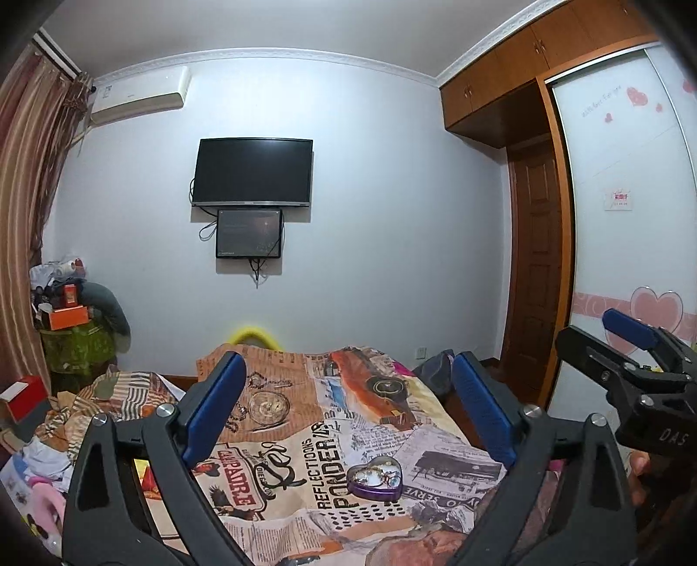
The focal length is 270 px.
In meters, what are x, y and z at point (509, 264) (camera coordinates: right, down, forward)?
(1.396, -0.137, 2.034)

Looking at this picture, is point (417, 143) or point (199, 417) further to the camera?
point (417, 143)

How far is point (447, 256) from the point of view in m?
1.921

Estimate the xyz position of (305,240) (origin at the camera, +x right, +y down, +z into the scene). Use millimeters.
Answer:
(-268, -248, 1617)

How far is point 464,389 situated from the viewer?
105 mm

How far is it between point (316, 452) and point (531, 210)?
2205mm

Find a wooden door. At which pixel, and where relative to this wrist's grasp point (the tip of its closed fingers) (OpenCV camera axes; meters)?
(533, 270), offset (1.470, -0.114, 1.634)

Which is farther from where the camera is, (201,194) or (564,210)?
(201,194)

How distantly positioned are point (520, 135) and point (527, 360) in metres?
1.844

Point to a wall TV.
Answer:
(252, 172)

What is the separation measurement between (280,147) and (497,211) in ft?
5.982

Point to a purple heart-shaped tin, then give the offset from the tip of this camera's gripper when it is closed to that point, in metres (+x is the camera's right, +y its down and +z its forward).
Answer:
(375, 479), offset (0.047, 0.312, 0.241)

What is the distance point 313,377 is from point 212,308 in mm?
952

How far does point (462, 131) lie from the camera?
179.1 cm

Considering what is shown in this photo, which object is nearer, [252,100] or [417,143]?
[252,100]

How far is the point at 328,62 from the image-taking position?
1514 millimetres

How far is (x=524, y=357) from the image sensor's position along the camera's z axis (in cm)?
181.9

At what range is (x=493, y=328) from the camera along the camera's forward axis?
7.087 feet

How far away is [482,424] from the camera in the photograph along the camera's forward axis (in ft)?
0.279

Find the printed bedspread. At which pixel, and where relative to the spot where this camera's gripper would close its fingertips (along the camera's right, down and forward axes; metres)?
[304, 418], offset (-0.123, 0.348, 0.539)

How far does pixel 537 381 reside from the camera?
1.645 meters
